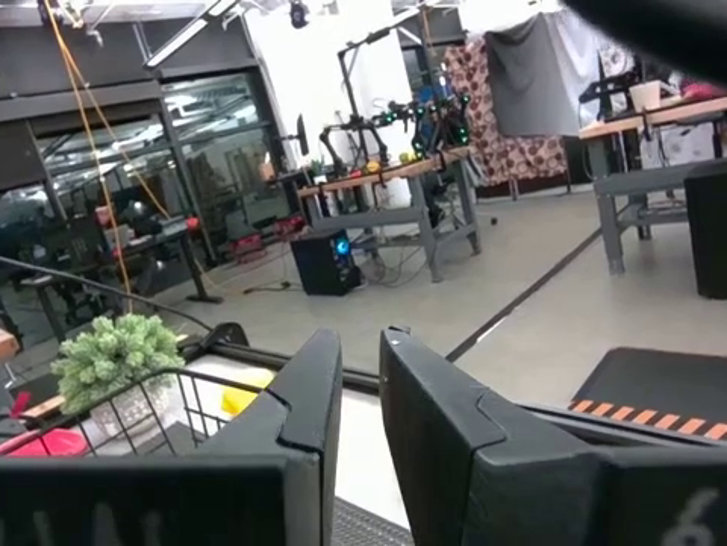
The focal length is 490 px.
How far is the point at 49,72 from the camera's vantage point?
4081 mm

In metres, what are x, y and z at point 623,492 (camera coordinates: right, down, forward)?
(0.019, 0.016, 0.038)

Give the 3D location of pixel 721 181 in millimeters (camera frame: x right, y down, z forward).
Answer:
(1459, -375, 2119)

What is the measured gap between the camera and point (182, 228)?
12.558ft

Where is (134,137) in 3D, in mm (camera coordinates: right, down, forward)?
(-2232, -1317, 4578)

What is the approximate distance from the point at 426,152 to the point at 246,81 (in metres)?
2.758

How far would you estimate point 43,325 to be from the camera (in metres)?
4.003

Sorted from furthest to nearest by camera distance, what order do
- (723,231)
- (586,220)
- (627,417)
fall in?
(586,220), (723,231), (627,417)

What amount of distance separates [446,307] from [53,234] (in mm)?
3247

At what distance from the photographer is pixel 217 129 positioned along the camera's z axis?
5133 mm

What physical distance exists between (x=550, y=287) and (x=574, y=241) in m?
0.795

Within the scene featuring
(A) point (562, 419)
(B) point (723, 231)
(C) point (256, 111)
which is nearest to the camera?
(A) point (562, 419)

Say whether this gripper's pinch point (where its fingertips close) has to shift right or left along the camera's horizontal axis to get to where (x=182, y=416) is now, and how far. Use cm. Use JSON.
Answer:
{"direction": "left", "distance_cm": 23.1}

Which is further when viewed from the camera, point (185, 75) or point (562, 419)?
point (185, 75)

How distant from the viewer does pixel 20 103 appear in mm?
3946

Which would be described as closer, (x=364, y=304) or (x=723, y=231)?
(x=723, y=231)

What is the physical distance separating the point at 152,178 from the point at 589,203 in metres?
4.059

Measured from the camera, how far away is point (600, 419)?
15.62 inches

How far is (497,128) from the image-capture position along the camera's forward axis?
16.985 ft

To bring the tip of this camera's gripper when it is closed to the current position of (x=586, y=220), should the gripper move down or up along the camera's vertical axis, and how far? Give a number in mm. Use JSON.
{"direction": "up", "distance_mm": 421}

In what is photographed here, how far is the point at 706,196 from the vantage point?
217.2 centimetres

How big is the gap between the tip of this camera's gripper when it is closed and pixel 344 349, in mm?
2749

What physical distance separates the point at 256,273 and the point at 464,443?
5174 millimetres

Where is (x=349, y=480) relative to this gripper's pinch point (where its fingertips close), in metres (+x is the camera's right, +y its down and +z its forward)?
(-0.014, 0.154, 0.300)

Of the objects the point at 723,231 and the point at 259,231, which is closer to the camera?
the point at 723,231

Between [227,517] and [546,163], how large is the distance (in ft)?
17.695

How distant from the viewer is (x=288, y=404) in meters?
0.069
